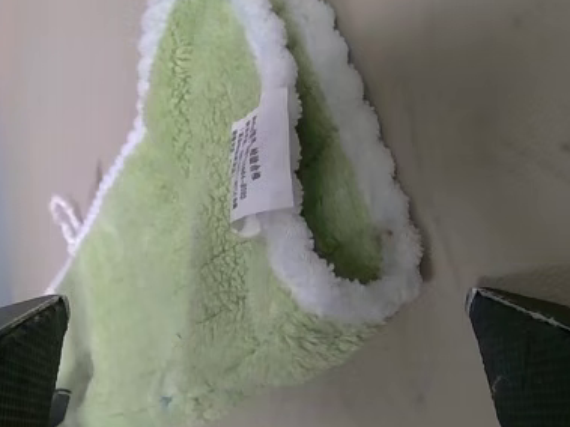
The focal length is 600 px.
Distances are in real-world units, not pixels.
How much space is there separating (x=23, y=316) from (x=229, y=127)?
2.58 inches

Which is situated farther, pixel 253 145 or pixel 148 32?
pixel 148 32

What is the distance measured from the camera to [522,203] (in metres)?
0.092

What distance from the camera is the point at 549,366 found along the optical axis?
0.078 metres

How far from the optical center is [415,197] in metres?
0.106

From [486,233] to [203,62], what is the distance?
77 mm

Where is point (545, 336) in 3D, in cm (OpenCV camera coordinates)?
(3.3, 1.6, 7.9)

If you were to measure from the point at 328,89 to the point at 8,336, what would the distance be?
2.88 inches

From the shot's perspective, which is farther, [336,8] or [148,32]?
[148,32]

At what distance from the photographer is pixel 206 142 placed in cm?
14.2

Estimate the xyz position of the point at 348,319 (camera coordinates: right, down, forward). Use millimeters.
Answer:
(11, 18, 103)

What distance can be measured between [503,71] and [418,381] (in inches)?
2.10

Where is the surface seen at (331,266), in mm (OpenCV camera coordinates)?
(9, 10, 115)

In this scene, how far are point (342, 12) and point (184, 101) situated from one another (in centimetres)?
5.2

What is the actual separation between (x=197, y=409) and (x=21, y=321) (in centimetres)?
8.5

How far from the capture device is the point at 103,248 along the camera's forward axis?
0.235 metres

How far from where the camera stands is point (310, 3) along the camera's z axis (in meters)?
0.121

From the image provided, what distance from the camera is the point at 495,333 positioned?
0.289 feet

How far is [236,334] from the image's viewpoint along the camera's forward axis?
0.131 meters

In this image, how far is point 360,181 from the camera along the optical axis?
11.1 cm

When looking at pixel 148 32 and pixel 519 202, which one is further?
pixel 148 32
